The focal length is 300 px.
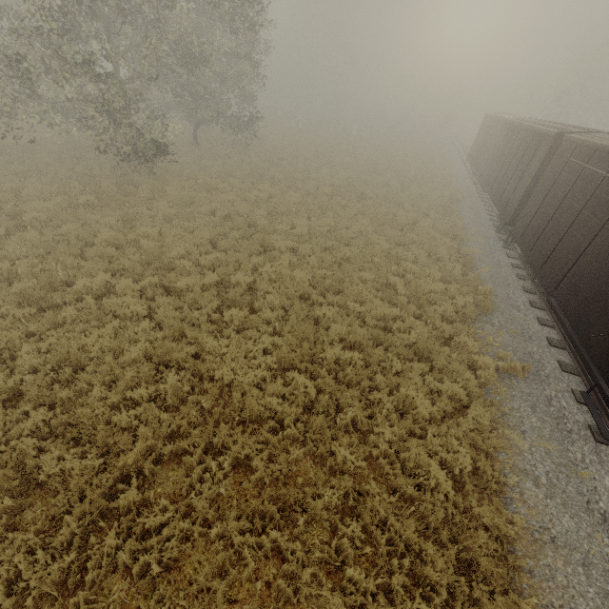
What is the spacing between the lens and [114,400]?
5.99 m

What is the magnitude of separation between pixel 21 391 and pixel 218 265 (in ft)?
20.0

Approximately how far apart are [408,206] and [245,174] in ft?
34.3

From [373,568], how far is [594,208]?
9712 millimetres

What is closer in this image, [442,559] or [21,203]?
[442,559]

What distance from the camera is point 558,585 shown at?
4434 millimetres

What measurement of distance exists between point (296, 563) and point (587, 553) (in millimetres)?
4555

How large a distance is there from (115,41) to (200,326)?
19041 mm

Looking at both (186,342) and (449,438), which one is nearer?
(449,438)

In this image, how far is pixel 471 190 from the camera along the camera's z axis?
2328 centimetres

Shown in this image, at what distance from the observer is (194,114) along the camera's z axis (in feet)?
66.6

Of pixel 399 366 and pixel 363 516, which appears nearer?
pixel 363 516

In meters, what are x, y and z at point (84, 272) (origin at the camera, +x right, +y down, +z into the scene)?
(-6.31, -0.91, 8.72)

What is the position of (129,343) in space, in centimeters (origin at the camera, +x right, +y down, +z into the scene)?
(-421, 93, 735)

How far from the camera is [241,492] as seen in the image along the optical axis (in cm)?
524

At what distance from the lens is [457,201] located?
2114cm

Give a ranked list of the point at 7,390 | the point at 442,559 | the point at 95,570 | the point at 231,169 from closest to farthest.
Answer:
the point at 95,570
the point at 442,559
the point at 7,390
the point at 231,169

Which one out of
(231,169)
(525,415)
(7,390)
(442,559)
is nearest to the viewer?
(442,559)

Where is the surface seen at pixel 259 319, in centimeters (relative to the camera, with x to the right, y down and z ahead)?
(-125, 41, 845)

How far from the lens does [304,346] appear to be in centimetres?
743
